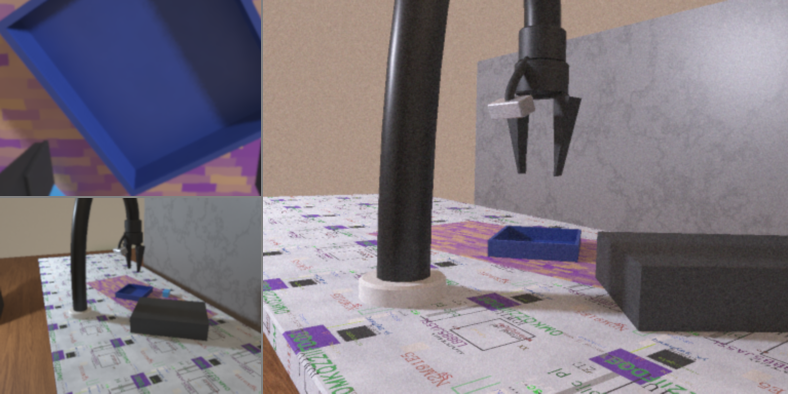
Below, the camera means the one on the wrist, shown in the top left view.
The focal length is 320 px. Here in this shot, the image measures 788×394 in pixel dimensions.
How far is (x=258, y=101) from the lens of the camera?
0.727 feet

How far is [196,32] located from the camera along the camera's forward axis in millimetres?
202

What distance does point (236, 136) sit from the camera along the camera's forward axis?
0.216 meters

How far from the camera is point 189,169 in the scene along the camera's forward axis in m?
0.223
